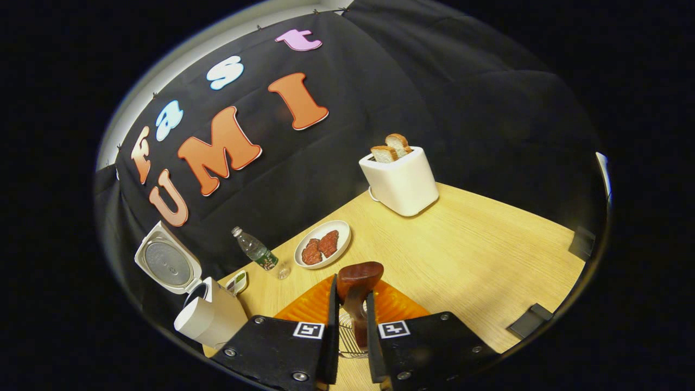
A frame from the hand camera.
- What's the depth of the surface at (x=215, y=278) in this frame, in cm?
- The camera is 69.2 cm from the surface at (x=215, y=278).
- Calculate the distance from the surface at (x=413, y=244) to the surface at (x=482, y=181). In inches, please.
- I get 24.1 in.
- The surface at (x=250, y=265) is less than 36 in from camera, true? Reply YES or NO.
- YES
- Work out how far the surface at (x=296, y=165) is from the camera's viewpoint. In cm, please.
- It's 64.6 cm away.
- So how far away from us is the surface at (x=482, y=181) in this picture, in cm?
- Its depth is about 64.3 cm.
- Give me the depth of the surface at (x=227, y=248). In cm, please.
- 65.7 cm.
